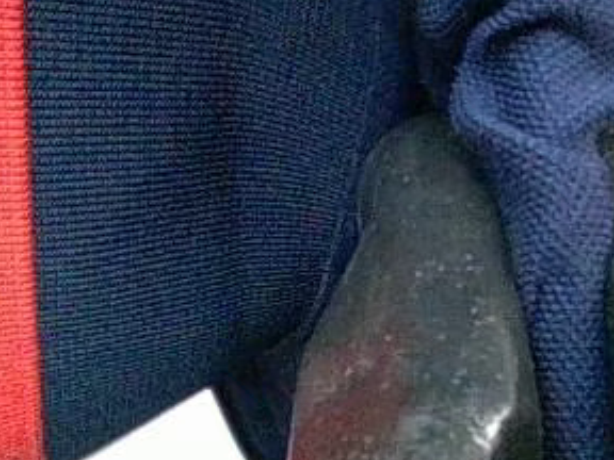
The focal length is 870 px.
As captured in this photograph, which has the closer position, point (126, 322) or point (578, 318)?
point (578, 318)

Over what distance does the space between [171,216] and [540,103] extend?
2.38 inches

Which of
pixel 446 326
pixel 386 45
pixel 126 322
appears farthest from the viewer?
pixel 126 322

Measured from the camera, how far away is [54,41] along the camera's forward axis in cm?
10.0

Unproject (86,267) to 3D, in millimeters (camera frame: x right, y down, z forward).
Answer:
(-27, 5, 112)

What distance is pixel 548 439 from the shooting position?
0.060 meters

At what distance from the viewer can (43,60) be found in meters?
0.100

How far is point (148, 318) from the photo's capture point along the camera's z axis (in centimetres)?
11.8

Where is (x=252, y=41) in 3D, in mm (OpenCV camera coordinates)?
(-7, -24, 110)

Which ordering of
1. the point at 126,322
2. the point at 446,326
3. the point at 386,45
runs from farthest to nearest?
1. the point at 126,322
2. the point at 386,45
3. the point at 446,326

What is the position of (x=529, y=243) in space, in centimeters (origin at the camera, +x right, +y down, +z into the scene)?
(1.7, 0.1, 6.3)

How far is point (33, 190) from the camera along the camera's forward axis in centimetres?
10.6

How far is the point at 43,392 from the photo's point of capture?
0.382 ft

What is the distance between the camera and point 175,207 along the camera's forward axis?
0.114 m

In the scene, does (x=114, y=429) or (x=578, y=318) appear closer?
(x=578, y=318)

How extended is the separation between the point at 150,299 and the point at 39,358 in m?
0.015

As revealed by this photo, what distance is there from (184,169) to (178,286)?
1.6cm

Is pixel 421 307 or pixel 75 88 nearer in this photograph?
pixel 421 307

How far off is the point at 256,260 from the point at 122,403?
1.03 inches

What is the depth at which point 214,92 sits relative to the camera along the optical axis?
0.371 ft

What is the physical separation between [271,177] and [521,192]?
58 millimetres

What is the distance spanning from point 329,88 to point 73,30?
3.1 cm

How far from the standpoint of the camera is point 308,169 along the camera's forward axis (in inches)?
4.60
